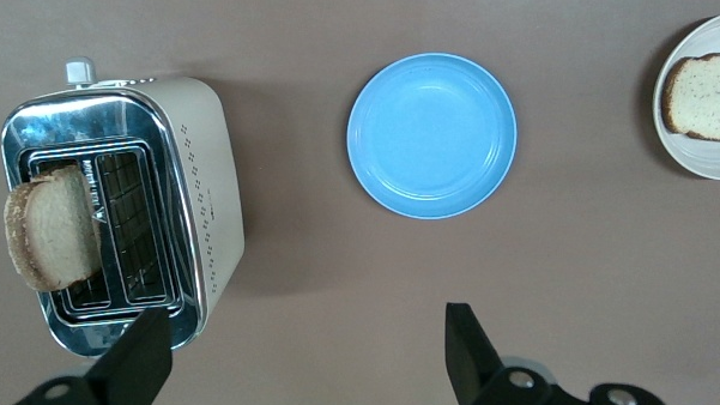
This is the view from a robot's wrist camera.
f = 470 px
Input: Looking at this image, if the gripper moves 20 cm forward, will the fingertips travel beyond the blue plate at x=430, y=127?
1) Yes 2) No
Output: 2)
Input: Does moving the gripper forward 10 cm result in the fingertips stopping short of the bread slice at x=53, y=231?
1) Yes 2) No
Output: 1)
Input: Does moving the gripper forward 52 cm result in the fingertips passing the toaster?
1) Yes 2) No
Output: 1)
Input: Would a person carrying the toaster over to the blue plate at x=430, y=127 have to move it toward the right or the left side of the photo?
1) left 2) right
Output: 2)
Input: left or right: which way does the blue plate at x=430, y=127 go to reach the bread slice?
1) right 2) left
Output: 2)
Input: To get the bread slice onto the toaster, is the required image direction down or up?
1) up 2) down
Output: 1)
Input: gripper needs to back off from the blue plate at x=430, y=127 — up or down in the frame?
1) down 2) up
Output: 1)
